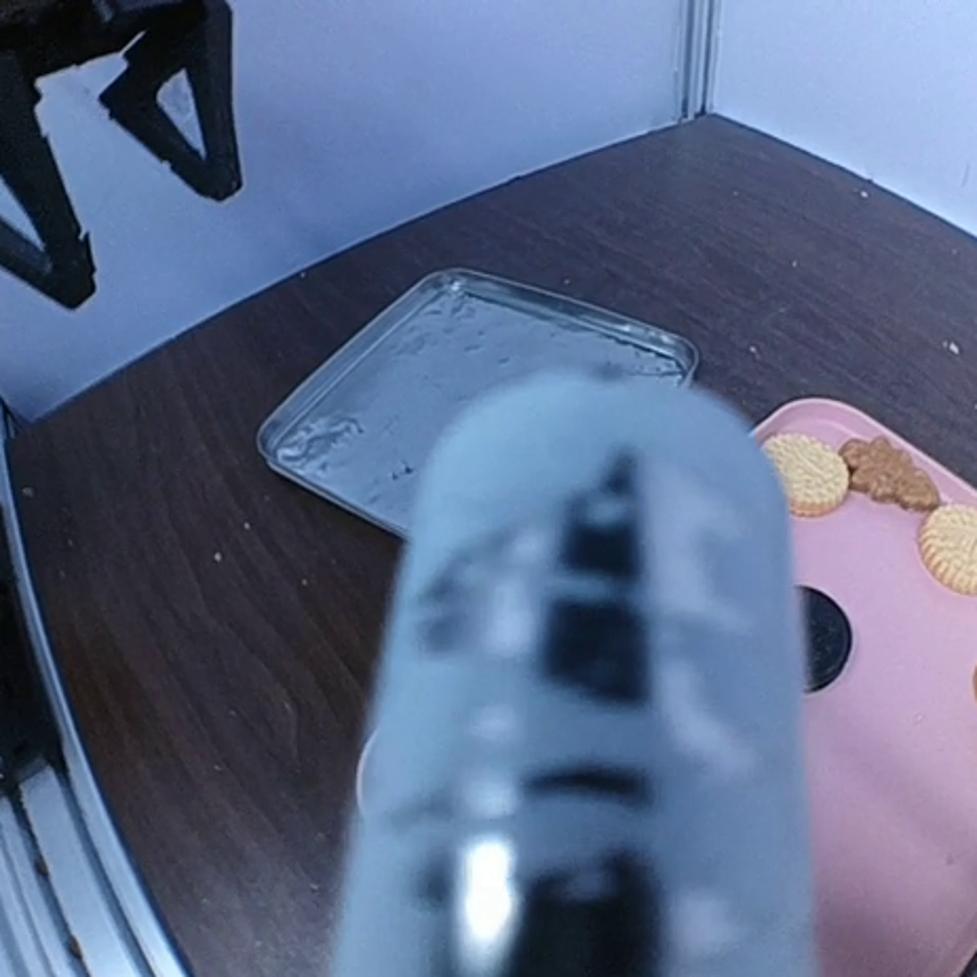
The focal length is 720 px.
Imagine arms parked at each side of the frame. Which arm, left or right, would need to stretch less to reach the pink tray located at column 933, row 821? Answer: Right
To move the pink tray located at column 933, row 821 farther from the middle of the picture, which way would it have to go, left or right? Answer: Right
